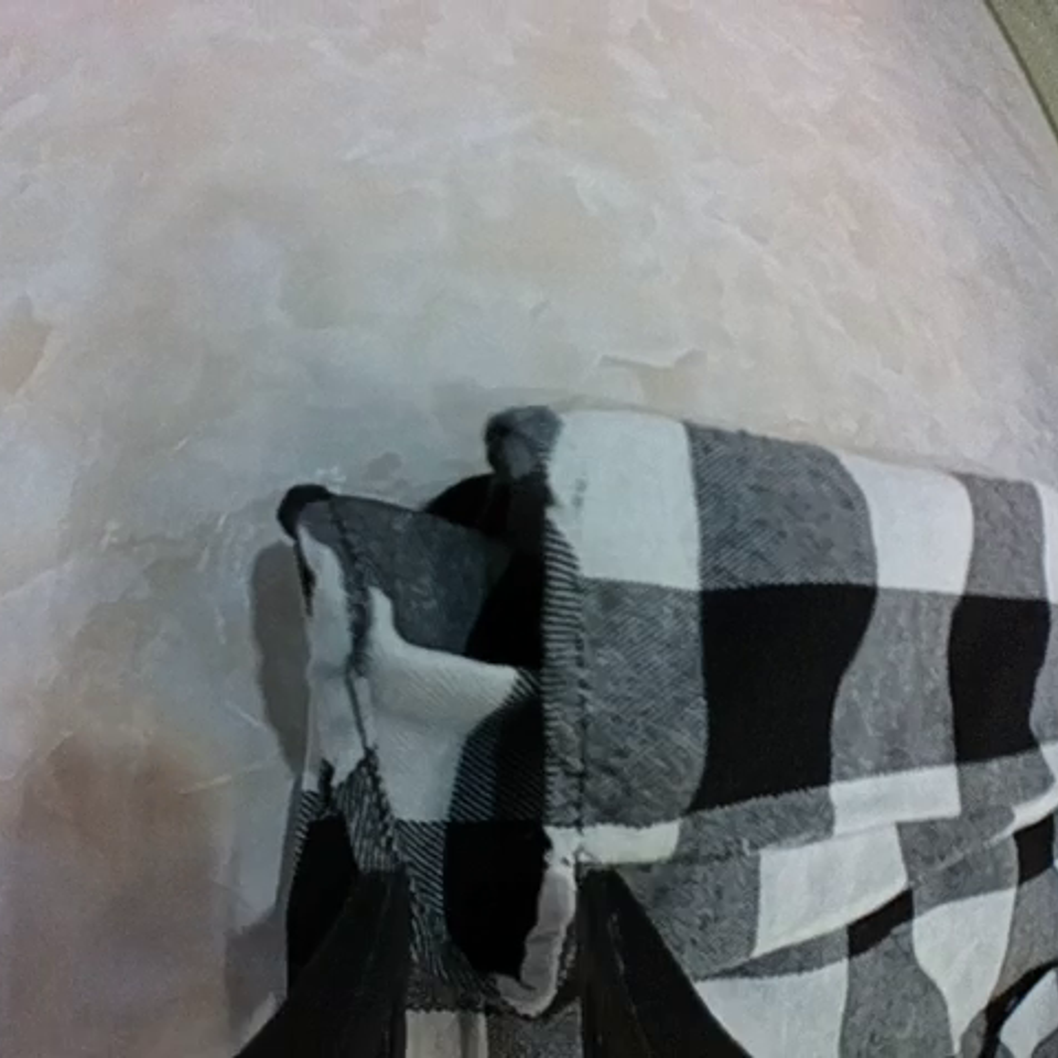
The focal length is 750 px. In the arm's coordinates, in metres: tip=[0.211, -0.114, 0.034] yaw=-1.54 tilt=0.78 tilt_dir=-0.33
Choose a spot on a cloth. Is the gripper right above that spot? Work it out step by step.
Cloth: pixel (856, 706)
Where the gripper would land: (480, 897)
Error right in the picture ≈ 0.077 m
Error up in the picture ≈ 0.027 m
Picture right, in the arm's axes = (cos(yaw), sin(yaw)) = (cos(-1.54), sin(-1.54)) = (0.031, -1.000)
Picture up, in the arm's axes = (-sin(yaw), cos(yaw)) = (1.000, 0.031)
Move = error right × picture right + error up × picture up = 0.077 × (0.031, -1.000) + 0.027 × (1.000, 0.031) = (0.029, -0.076) m
Target = tip + move = (0.211, -0.114) + (0.029, -0.076) = (0.240, -0.190) m
Distance to move = √(0.029² + (-0.076)²) = 0.081 m
Lined up (within 0.02 m)? 0.081 ≥ 0.02, so no
